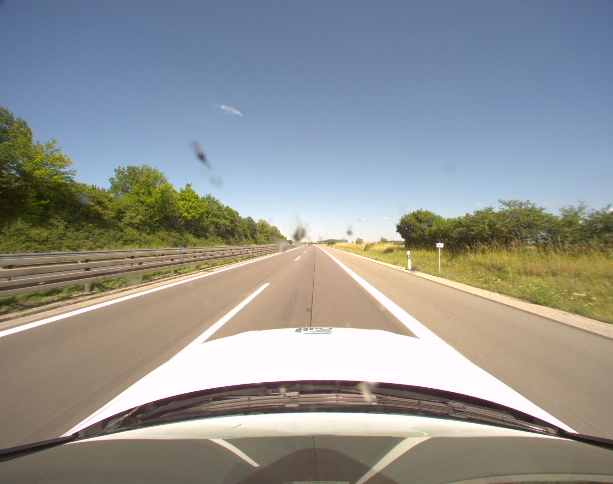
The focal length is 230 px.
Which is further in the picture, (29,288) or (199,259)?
(199,259)

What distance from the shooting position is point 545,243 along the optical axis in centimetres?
967

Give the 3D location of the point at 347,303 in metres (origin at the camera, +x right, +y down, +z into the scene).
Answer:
(0.92, 1.55, 5.74)

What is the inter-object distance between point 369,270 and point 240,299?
324 inches

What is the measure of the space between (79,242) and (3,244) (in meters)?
5.60

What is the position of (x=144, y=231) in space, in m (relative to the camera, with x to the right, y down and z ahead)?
(-25.40, -1.38, 35.06)

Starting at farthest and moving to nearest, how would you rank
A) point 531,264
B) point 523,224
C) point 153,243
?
point 153,243
point 523,224
point 531,264

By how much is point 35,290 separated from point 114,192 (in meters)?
39.5

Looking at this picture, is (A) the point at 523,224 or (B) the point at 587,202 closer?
(B) the point at 587,202

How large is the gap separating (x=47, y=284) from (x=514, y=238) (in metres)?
18.1

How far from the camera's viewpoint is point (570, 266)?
740cm

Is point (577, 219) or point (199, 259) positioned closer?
point (577, 219)

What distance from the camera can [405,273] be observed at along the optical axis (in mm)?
10971

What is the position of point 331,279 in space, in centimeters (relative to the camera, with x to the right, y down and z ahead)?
(83, 158, 937)

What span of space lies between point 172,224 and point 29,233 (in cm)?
2527

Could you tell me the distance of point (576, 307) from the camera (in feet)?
16.9

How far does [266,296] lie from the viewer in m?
6.61

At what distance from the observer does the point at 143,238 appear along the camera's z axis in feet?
110

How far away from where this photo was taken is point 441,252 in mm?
15716

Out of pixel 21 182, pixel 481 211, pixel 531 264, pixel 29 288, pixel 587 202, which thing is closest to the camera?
pixel 29 288

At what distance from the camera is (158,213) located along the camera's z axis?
1528 inches

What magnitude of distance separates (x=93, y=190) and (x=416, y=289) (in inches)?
1565

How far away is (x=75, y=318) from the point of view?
4.84 m
